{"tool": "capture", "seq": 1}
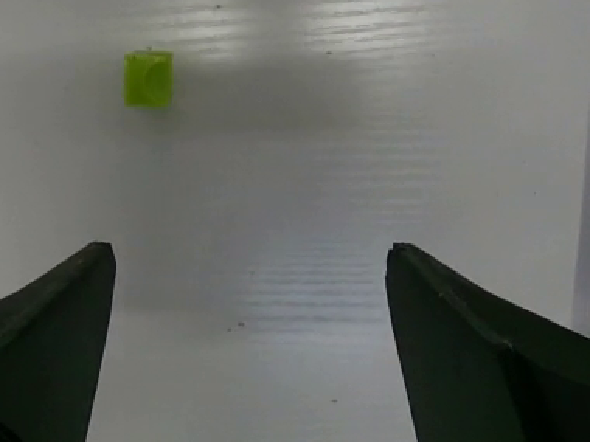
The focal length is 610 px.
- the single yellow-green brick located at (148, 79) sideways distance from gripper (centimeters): left 3.1
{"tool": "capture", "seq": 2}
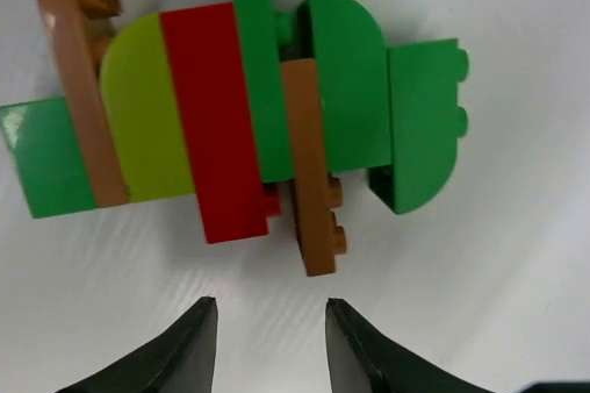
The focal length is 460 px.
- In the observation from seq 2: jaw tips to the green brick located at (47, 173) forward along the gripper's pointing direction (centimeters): 1.6
